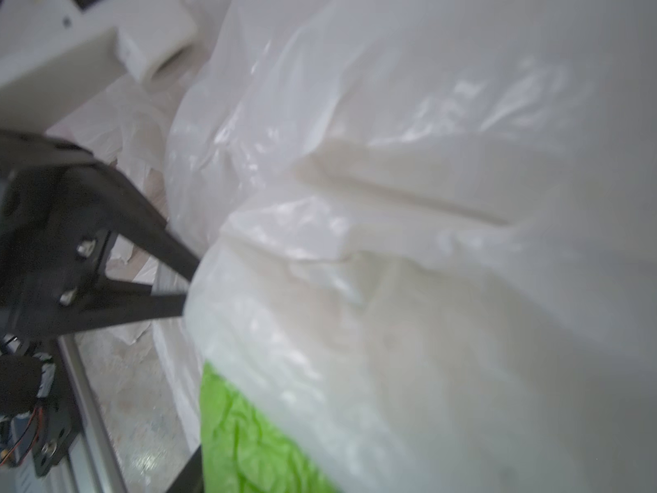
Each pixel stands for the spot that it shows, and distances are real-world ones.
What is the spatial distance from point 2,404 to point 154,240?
14.32 inches

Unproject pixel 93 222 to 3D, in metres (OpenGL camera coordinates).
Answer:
(-0.096, 0.009, -0.108)

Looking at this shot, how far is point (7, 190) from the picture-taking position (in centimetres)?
7.9

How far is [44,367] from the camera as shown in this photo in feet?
1.05

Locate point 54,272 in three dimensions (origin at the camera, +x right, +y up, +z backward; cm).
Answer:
(-11.1, -1.0, -10.5)

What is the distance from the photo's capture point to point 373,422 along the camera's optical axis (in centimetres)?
7.1

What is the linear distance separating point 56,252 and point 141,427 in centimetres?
23.3

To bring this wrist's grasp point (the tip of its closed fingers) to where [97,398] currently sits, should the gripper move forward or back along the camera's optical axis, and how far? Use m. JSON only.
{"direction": "forward", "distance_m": 0.198}

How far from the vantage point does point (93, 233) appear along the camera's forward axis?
11.0cm

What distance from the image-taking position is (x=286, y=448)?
0.07m

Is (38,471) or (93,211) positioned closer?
(93,211)

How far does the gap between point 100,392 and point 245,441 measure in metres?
0.34

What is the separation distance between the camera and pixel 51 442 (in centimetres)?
28.0

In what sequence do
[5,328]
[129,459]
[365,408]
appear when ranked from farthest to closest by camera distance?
[129,459] > [5,328] > [365,408]

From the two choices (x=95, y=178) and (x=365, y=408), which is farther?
(x=95, y=178)

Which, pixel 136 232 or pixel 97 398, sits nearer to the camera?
pixel 136 232

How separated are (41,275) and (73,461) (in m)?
0.31

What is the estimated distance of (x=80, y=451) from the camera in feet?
0.90

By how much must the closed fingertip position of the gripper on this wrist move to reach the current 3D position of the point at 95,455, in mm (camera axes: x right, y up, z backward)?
(-237, -147, -171)

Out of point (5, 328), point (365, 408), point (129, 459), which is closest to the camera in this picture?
point (365, 408)

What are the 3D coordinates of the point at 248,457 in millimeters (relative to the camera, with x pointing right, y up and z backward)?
(-20, -48, -66)

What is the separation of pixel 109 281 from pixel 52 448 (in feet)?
0.99

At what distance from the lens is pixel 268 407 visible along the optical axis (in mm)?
72

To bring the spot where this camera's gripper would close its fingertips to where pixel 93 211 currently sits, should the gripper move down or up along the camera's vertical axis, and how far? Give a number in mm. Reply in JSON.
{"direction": "up", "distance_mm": 66}

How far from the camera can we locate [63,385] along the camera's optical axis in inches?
12.06

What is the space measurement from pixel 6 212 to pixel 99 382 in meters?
0.31

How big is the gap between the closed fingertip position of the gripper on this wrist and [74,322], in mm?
111
